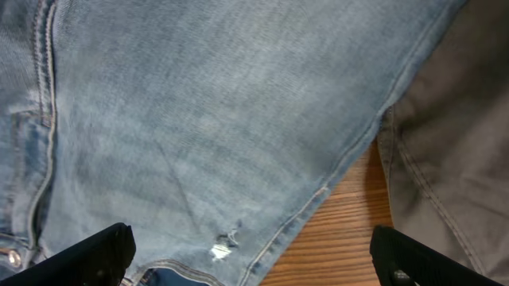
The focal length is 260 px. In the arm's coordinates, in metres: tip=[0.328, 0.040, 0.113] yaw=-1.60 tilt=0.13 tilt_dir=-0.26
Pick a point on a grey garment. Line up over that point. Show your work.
Grey garment: at (444, 134)
Going straight down, the gripper lands at: (248, 138)
Error right in the image ≈ 0.137 m
Error up in the image ≈ 0.013 m
Image right, in the arm's axes = (cos(yaw), sin(yaw)) = (cos(-1.60), sin(-1.60)) = (-0.029, -1.000)
Image up, in the arm's axes = (-sin(yaw), cos(yaw)) = (1.000, -0.029)
Move = error right × image right + error up × image up = 0.137 × (-0.029, -1.000) + 0.013 × (1.000, -0.029) = (0.009, -0.137) m
Goal = tip + move = (0.328, 0.040) + (0.009, -0.137) = (0.337, -0.097) m
Length of the move = √(0.009² + (-0.137)²) = 0.137 m
Lined up before moving (within 0.02 m)? 0.137 ≥ 0.02, so no
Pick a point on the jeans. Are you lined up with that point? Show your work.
Jeans: at (192, 111)
Going straight down, the gripper lands at: (248, 138)
Error right in the image ≈ -0.045 m
Error up in the image ≈ 0.023 m
Image right, in the arm's axes = (cos(yaw), sin(yaw)) = (cos(-1.60), sin(-1.60)) = (-0.029, -1.000)
Image up, in the arm's axes = (-sin(yaw), cos(yaw)) = (1.000, -0.029)
Move = error right × image right + error up × image up = -0.045 × (-0.029, -1.000) + 0.023 × (1.000, -0.029) = (0.024, 0.044) m
Goal = tip + move = (0.328, 0.040) + (0.024, 0.044) = (0.352, 0.084) m
Length of the move = √(0.024² + 0.044²) = 0.050 m
Lined up (within 0.02 m)? 0.050 ≥ 0.02, so no
